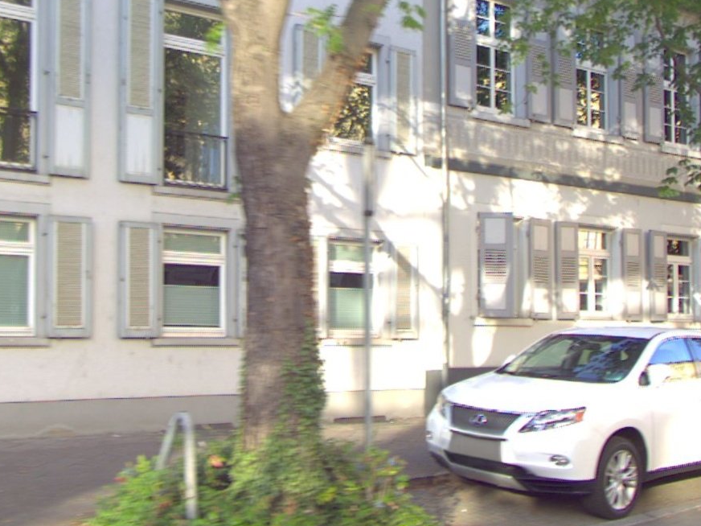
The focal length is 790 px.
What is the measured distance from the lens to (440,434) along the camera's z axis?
7.78 m

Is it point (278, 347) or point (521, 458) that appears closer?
point (278, 347)

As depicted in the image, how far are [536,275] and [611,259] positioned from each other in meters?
2.19

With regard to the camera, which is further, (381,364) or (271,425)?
(381,364)

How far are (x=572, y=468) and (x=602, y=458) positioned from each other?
1.79ft

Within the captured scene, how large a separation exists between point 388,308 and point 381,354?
2.43ft

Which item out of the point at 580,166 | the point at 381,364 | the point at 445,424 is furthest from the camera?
the point at 580,166

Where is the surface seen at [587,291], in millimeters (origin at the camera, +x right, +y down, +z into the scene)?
(4627, 564, 16186)

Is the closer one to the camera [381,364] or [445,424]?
[445,424]

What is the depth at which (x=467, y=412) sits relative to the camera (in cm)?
762

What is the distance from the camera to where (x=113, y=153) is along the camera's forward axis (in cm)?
1065

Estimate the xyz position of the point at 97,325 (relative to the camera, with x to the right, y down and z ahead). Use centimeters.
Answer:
(-341, 81, 1037)

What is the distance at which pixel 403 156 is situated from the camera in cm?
1353

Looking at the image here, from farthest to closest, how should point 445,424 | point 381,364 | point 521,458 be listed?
point 381,364
point 445,424
point 521,458

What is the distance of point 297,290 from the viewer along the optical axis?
5487 millimetres

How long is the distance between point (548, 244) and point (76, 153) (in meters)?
8.99

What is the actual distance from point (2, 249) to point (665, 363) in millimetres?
8068

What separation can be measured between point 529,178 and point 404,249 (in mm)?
3278

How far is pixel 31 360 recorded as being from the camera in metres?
9.84

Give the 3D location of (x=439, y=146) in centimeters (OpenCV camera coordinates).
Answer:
(148, -189, 1387)

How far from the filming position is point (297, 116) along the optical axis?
5.68 metres

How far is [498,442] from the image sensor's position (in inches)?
289

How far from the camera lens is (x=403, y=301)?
13.3m
